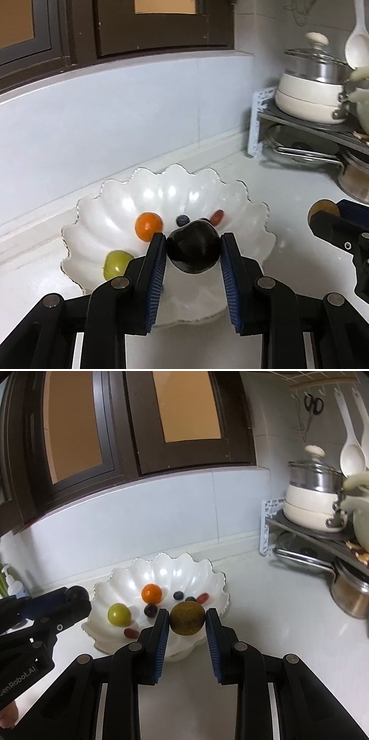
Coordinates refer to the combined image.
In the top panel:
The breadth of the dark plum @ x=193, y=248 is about 3 cm.
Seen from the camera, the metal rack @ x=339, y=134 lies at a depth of 39 cm.
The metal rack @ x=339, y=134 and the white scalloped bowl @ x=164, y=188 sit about 35 cm from each other.
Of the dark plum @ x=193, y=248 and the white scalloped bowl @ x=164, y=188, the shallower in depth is the dark plum.
